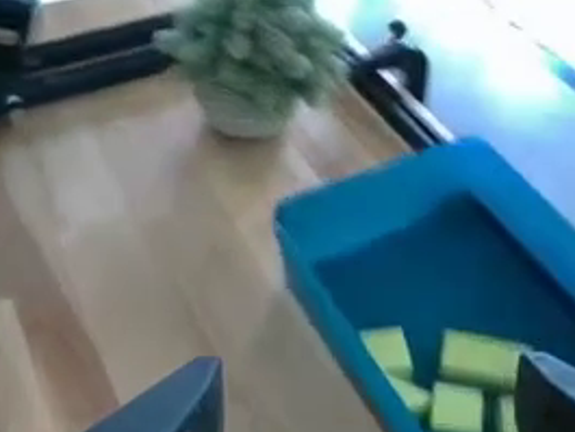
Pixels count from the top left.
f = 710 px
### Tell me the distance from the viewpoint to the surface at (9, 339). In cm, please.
It's about 49.5 centimeters away.

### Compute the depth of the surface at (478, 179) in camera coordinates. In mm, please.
Somewhere near 572 millimeters.

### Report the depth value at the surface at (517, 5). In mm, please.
Around 2620 millimeters.

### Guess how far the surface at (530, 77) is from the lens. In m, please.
Depth: 2.313 meters.

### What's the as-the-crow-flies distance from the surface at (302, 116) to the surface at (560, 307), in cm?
Roughly 29.7 centimeters in a straight line.

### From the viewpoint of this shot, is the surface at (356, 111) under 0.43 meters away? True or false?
False

